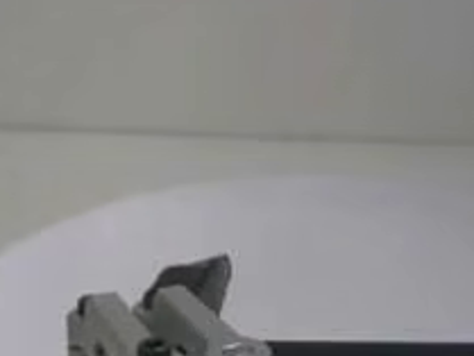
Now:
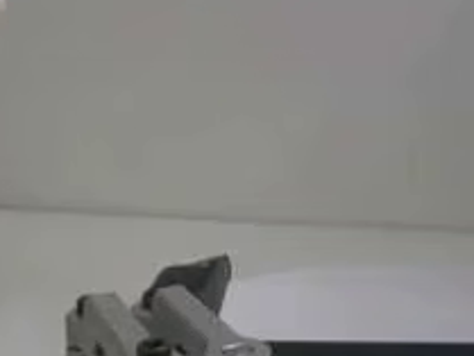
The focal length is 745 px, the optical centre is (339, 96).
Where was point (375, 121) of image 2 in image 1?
[301, 33]
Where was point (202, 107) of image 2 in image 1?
[124, 20]
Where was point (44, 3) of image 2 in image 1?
out of view
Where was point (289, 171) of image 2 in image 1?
[215, 84]
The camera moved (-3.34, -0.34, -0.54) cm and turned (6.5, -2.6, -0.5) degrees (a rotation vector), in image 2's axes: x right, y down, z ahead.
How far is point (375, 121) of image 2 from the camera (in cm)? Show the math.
Same point in image 1: (301, 33)
Lens distortion: small
Without the rotation = (301, 33) rotated by (-6.5, 2.6, 0.5) degrees = (335, 118)
Parallax in x = 335 - 375 = -40 px
Pixels from centre = 335 - 339 = -4 px
Depth = (focal length * move right - pixels from centre * move ahead) / parallax = (745 * (-3.34) - (-4) * (-0.54)) / (-40) = (-2488.3 - 2.16) / (-40) = -2490.46 / (-40) = 62.3 cm
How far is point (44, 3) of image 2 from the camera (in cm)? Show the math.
Same point in image 1: out of view, so can't triangulate
Depth by eye ~ 61.3 cm
